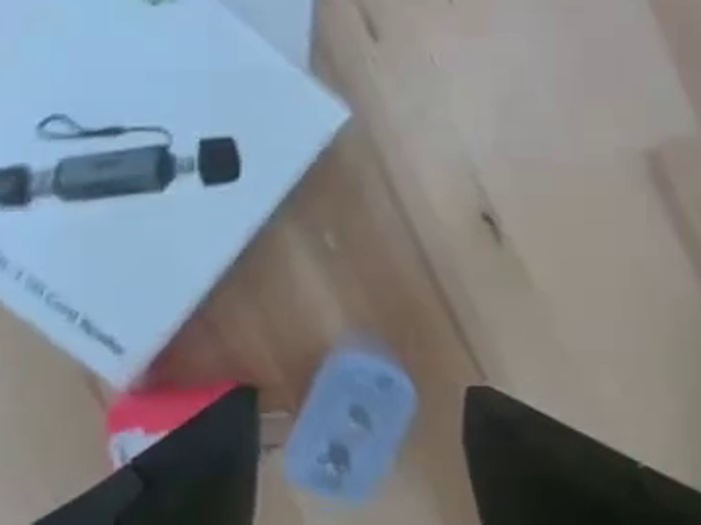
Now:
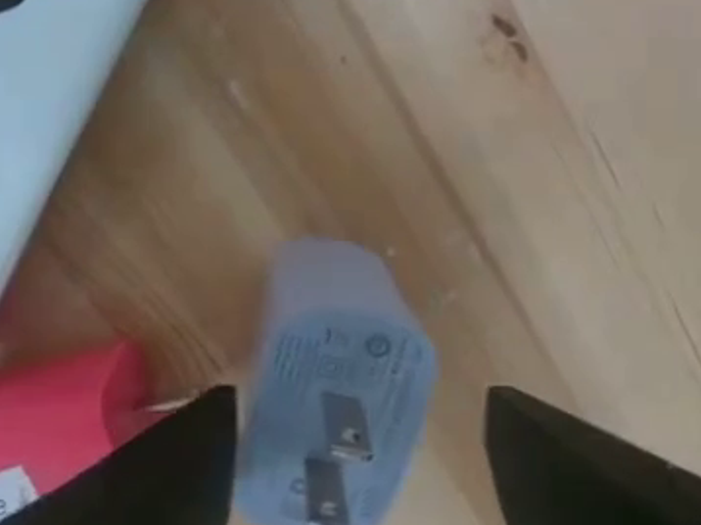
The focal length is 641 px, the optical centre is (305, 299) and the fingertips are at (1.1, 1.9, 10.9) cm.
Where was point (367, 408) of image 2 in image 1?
[372, 415]
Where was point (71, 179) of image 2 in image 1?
[229, 279]
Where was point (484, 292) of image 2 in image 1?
[461, 368]
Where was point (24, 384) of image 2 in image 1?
[174, 393]
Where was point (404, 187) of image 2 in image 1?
[419, 303]
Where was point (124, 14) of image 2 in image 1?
[282, 190]
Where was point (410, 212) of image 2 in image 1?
[421, 318]
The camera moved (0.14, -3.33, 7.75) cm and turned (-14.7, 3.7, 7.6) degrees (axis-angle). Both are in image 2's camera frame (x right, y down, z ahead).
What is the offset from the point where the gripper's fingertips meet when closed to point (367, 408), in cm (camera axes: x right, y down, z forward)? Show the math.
Same point in image 1: (372, 415)
Lens distortion: small
Corrected for the turn = (372, 415) rotated by (14.7, -3.7, -7.6) degrees = (333, 242)
Disparity in y = 242 - 408 = -166 px
Pixels from centre = 242 - 299 = -57 px
Depth = (focal length × move down - pixels from centre × move ahead) / disparity = (641 × (-3.33) - (-57) × 7.75) / (-166) = (-2134.53 - (-441.75)) / (-166) = -1692.78 / (-166) = 10.2 cm
Right of the camera = (x - centre x) × depth / focal length = (367 - 305) × 10.2 / 641 = 1.0 cm
Down from the camera = (y - centre y) × depth / focal length = (408 - 299) × 10.2 / 641 = 1.7 cm
From the fingertips = (right, down, depth) - fingertips = (1.0, 1.7, 10.2) - (1.1, 1.9, 10.9) = (-0.1, -0.2, -0.7) cm
Would closing now pinch that exact spot? yes
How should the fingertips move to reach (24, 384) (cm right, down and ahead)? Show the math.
Same point in image 1: (174, 393)
Lens distortion: small
Corrected for the turn = (174, 393) rotated by (14.7, -3.7, -7.6) degrees = (134, 248)
Disparity in y = 248 - 384 = -136 px
Pixels from centre = 248 - 299 = -51 px
Depth = (focal length × move down - pixels from centre × move ahead) / disparity = (641 × (-3.33) - (-51) × 7.75) / (-136) = (-2134.53 - (-395.25)) / (-136) = -1739.28 / (-136) = 12.8 cm
Right of the camera = (x - centre x) × depth / focal length = (24 - 305) × 12.8 / 641 = -5.6 cm
Down from the camera = (y - centre y) × depth / focal length = (384 - 299) × 12.8 / 641 = 1.7 cm
From the fingertips = (right, down, depth) - fingertips = (-5.6, 1.7, 12.8) - (1.1, 1.9, 10.9) = (-6.7, -0.2, 1.9) cm
Would closing now pinch that exact spot? no
